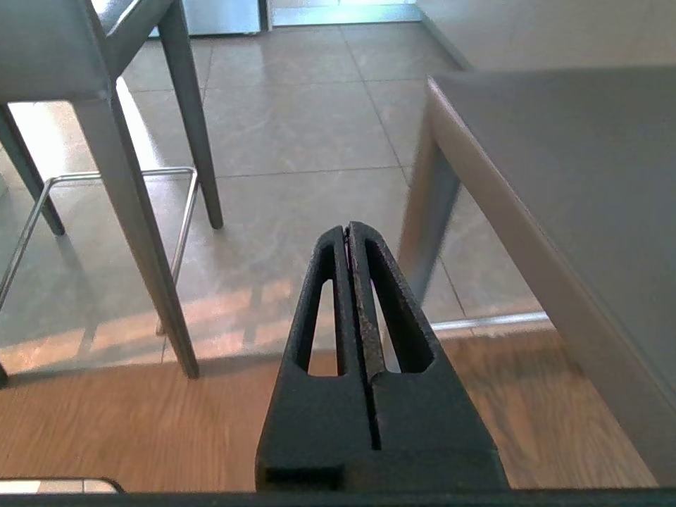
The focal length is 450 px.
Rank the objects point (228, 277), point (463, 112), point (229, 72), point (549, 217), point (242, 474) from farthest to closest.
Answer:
point (229, 72) > point (228, 277) > point (242, 474) > point (463, 112) > point (549, 217)

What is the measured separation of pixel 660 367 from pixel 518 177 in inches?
5.77

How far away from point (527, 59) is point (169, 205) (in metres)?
1.057

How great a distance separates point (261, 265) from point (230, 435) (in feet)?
1.283

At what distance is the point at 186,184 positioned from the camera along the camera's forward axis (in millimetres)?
1214

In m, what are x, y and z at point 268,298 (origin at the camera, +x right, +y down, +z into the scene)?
(-0.146, 0.095, 0.940)

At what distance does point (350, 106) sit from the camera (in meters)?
1.570

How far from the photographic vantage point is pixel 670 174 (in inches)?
11.96

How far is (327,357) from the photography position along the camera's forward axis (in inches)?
33.64

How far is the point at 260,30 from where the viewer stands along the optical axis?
2.084 m

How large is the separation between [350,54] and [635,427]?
6.323 ft

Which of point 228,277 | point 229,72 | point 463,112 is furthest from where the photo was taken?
point 229,72

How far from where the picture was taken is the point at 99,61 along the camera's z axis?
0.426m

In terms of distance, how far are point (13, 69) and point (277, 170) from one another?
2.880 ft

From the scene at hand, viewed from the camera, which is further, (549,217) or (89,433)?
(89,433)

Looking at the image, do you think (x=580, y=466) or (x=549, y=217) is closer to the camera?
(x=549, y=217)

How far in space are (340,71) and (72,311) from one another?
1.339 metres

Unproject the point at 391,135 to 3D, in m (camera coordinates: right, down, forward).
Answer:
(0.164, -0.371, 1.435)

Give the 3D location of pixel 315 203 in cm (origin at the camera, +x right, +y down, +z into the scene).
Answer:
(-6.1, -12.9, 117.4)

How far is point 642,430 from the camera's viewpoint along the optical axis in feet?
0.655

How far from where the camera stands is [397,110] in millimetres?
1552

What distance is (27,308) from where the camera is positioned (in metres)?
0.889

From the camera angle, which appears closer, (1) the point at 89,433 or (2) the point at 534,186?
(2) the point at 534,186
